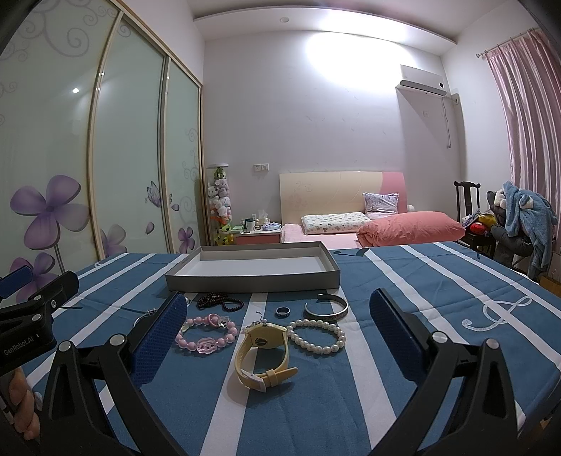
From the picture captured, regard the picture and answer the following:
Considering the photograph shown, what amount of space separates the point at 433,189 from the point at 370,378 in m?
2.915

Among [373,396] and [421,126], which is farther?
[421,126]

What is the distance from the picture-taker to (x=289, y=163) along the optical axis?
2.344 metres

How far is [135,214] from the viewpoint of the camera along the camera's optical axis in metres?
1.232

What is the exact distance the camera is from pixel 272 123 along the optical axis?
226.9cm

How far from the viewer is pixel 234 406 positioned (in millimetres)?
149

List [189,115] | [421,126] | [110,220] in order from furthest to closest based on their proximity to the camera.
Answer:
[421,126], [189,115], [110,220]

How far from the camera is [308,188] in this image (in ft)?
7.615

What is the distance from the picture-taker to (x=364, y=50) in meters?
2.020

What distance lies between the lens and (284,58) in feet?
6.901

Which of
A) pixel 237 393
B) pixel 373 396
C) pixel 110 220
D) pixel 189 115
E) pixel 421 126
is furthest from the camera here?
pixel 421 126

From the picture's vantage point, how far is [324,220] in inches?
81.79

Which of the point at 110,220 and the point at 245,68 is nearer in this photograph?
the point at 110,220

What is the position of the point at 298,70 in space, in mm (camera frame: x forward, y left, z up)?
(2131, -211, 1871)

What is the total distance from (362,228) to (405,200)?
3.695 ft

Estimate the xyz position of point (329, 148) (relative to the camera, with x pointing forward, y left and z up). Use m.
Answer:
(2.297, -0.542, 0.878)

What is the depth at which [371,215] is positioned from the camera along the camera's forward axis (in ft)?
6.913

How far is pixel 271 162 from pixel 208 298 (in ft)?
7.132

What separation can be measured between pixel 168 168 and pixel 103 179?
760 millimetres

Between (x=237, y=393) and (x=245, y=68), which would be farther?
(x=245, y=68)

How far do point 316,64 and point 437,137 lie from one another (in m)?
1.813

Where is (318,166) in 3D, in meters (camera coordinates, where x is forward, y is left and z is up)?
(2.338, -0.416, 0.674)

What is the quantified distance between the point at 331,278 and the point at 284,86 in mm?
2503
